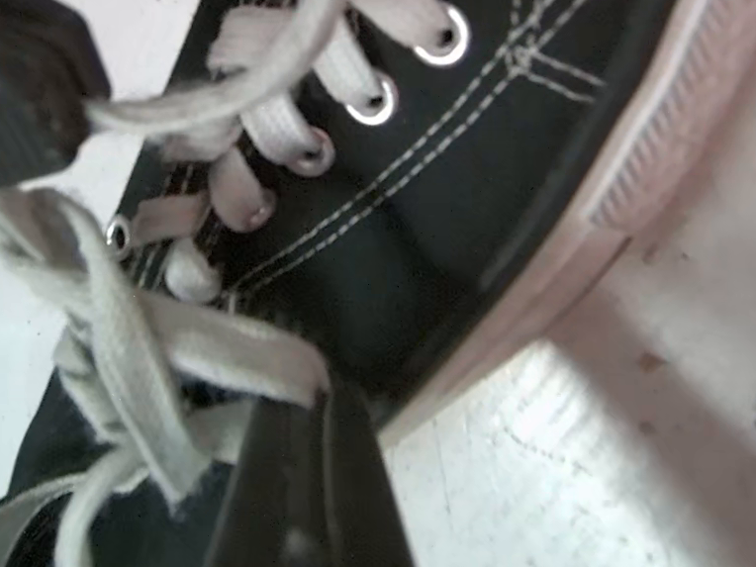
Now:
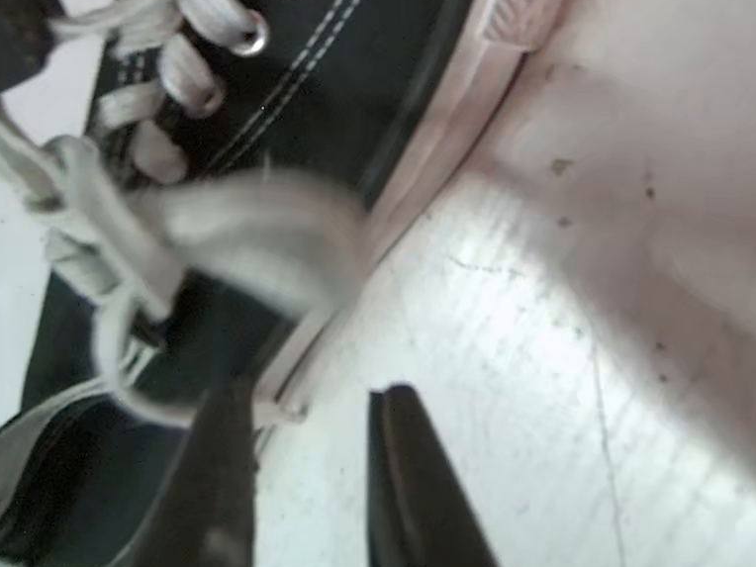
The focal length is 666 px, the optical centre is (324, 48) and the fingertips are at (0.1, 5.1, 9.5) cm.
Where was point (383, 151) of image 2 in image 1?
[447, 326]
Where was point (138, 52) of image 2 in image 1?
[187, 161]
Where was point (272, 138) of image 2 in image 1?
[319, 276]
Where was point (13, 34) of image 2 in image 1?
[34, 121]
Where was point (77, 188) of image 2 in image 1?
[95, 292]
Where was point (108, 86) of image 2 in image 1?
[146, 191]
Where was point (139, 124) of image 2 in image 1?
[176, 240]
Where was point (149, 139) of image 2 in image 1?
[184, 258]
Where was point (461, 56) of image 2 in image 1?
[559, 238]
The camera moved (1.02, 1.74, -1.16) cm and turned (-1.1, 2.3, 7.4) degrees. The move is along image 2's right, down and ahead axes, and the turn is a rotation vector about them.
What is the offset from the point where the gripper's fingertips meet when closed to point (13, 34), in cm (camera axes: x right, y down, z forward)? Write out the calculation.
Match in image 1: (34, 121)
Lens distortion: small
Without the rotation = (34, 121) rotated by (1.1, -2.3, -7.4) degrees = (14, 148)
Shift in y = 148 - 34 = 114 px
Pixels from centre = 148 - 48 = 100 px
Depth = (focal length · move down - pixels from centre · move ahead) / shift = (666 · 1.74 - 100 · (-1.16)) / 114 = (1158.84 - (-116)) / 114 = 1274.84 / 114 = 11.2 cm
Right of the camera = (x - centre x) · depth / focal length = (13 - 324) · 11.2 / 666 = -5.2 cm
Down from the camera = (y - centre y) · depth / focal length = (34 - 48) · 11.2 / 666 = -0.2 cm
From the fingertips = (right, down, depth) - fingertips = (-5.2, -0.2, 11.2) - (0.1, 5.1, 9.5) = (-5.3, -5.3, 1.7) cm
Between the fingers? no
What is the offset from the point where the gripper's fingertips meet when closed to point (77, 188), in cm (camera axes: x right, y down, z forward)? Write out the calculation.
Match in image 1: (95, 292)
Lens distortion: small
Without the rotation = (95, 292) rotated by (1.1, -2.3, -7.4) degrees = (100, 310)
Shift in y = 310 - 188 = 122 px
Pixels from centre = 310 - 48 = 262 px
Depth = (focal length · move down - pixels from centre · move ahead) / shift = (666 · 1.74 - 262 · (-1.16)) / 122 = (1158.84 - (-303.92)) / 122 = 1462.76 / 122 = 12.0 cm
Right of the camera ≈ -4.4 cm
Down from the camera ≈ 2.3 cm
From the fingertips = (right, down, depth) - fingertips = (-4.4, 2.3, 12.0) - (0.1, 5.1, 9.5) = (-4.5, -2.8, 2.5) cm
Between the fingers? no
